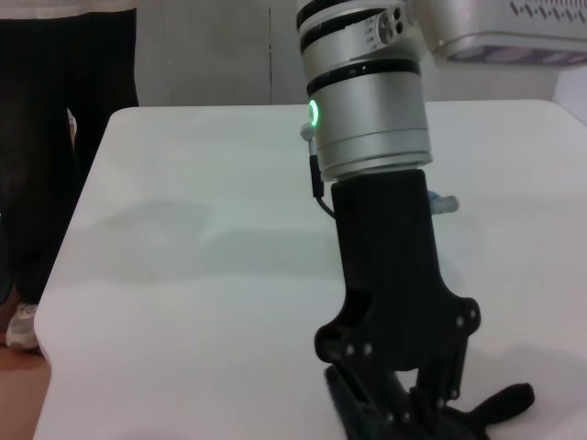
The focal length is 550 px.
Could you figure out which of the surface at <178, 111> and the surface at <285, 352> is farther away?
The surface at <178, 111>.
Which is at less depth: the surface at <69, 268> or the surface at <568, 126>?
The surface at <69, 268>.
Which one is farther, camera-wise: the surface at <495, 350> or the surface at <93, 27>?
The surface at <93, 27>.
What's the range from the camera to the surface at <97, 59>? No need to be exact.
111 cm.
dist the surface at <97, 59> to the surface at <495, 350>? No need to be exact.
99 cm.
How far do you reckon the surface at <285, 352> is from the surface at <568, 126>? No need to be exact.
50 cm.
